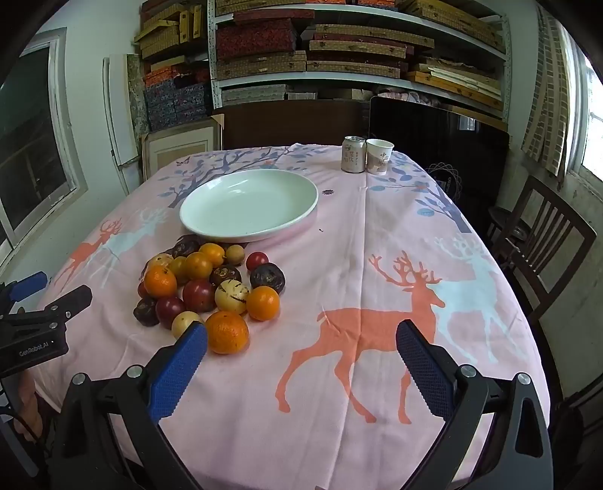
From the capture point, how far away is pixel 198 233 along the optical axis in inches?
12.60

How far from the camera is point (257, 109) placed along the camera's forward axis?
1142 mm

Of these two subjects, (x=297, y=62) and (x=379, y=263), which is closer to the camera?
(x=379, y=263)

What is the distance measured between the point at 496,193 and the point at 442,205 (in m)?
1.243

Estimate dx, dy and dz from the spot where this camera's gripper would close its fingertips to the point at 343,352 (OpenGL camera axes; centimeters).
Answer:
(3.9, -5.8, -8.6)

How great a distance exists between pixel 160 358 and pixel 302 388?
0.151 metres

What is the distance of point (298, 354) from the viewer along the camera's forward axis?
0.708 feet

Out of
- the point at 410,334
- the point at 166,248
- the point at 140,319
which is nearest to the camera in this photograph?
the point at 410,334

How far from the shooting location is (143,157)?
4.062ft

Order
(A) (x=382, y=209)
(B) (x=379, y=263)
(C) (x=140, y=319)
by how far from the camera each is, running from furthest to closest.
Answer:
1. (A) (x=382, y=209)
2. (B) (x=379, y=263)
3. (C) (x=140, y=319)

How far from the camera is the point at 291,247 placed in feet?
1.133

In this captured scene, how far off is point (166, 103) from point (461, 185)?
204.0 cm

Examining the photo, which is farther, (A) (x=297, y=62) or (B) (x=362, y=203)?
(A) (x=297, y=62)

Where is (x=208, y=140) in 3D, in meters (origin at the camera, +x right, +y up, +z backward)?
(-0.577, 0.708, -1.204)

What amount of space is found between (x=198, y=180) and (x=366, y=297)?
53.1cm

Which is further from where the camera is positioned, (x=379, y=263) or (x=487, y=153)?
(x=487, y=153)

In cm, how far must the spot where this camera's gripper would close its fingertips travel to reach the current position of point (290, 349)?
10.8

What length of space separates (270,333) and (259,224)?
0.202m

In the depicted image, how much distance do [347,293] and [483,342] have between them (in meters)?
0.185

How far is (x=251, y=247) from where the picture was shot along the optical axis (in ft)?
1.136

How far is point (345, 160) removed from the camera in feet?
1.825

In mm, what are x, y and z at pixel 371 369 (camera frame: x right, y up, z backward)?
(66, -108, -198)

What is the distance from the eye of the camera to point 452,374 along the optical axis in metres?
0.061

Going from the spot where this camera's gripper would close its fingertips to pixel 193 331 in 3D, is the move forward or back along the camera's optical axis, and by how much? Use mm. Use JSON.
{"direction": "back", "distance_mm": 34}

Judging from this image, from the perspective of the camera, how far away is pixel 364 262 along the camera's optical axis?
0.313 m

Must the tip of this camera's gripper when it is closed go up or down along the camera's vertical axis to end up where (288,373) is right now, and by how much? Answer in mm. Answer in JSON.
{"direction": "down", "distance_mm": 73}

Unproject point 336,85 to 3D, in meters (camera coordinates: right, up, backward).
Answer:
(0.204, 1.036, -1.115)
